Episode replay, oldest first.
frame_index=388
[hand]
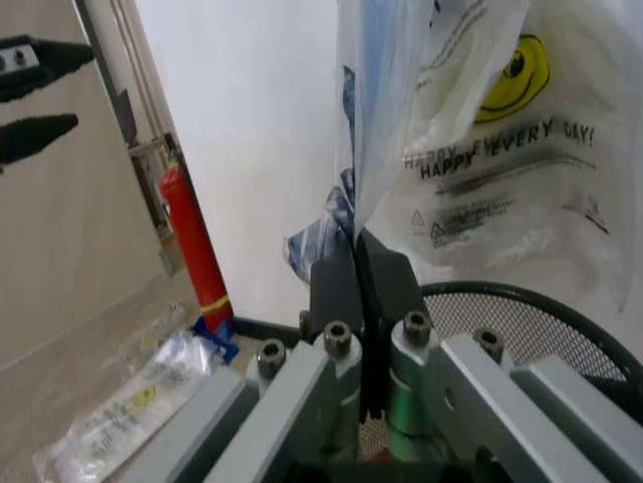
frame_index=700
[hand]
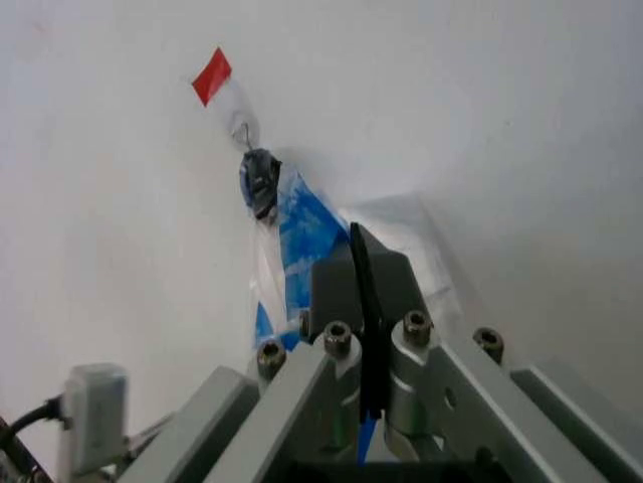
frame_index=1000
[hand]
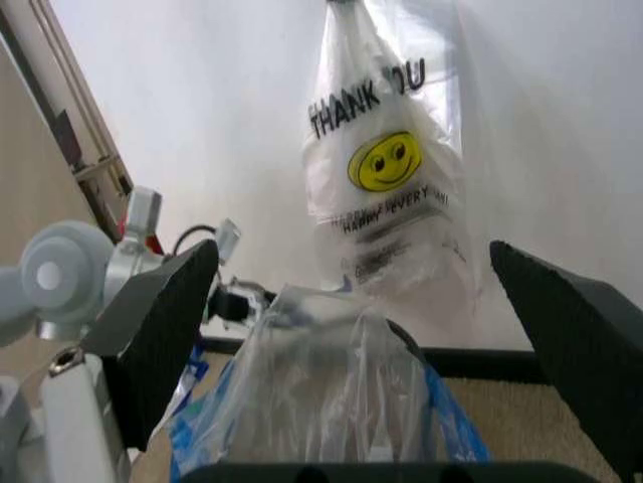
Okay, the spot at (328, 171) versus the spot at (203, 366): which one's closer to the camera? The spot at (328, 171)
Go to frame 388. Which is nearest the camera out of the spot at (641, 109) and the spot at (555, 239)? The spot at (641, 109)
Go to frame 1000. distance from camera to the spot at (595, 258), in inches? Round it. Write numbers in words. Seventeen inches
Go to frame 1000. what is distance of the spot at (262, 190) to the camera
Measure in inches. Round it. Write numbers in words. Twenty-eight inches
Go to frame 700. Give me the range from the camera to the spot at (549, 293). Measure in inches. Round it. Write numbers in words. Thirteen inches
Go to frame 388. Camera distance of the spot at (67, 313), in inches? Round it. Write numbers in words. Seventy-one inches
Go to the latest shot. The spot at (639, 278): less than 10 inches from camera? No
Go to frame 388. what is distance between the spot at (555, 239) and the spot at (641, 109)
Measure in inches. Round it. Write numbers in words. Five inches
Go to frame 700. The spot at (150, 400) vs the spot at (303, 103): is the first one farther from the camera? Yes
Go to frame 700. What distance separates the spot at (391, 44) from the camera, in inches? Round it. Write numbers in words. Twelve inches
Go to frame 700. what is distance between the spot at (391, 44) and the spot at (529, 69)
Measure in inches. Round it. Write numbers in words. Five inches
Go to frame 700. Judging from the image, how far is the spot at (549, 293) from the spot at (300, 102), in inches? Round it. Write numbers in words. Twelve inches
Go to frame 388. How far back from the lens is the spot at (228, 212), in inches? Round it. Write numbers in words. Thirty-four inches
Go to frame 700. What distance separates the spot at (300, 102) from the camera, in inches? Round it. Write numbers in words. Fourteen inches
